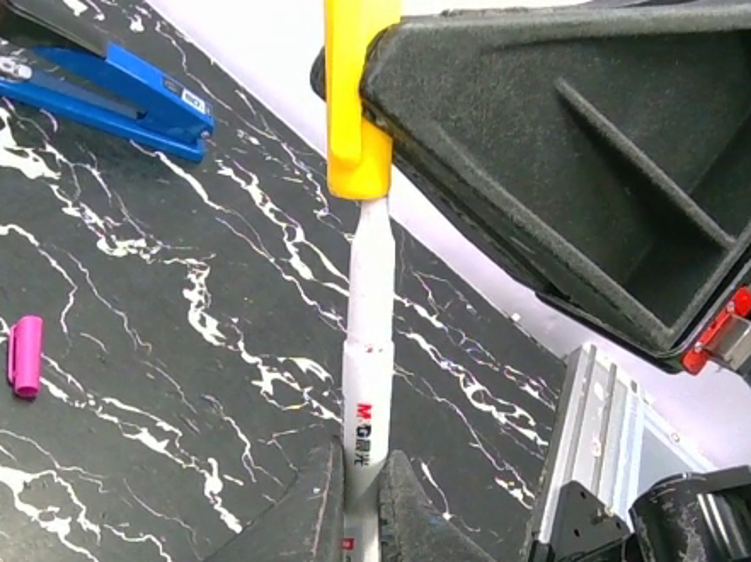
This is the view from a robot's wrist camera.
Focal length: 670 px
more distant of the small magenta cap @ (24, 348) / the blue stapler: The blue stapler.
distance between the blue stapler @ (133, 101) and the small magenta cap @ (24, 348): 21 cm.
the blue stapler width estimate: 5 cm.
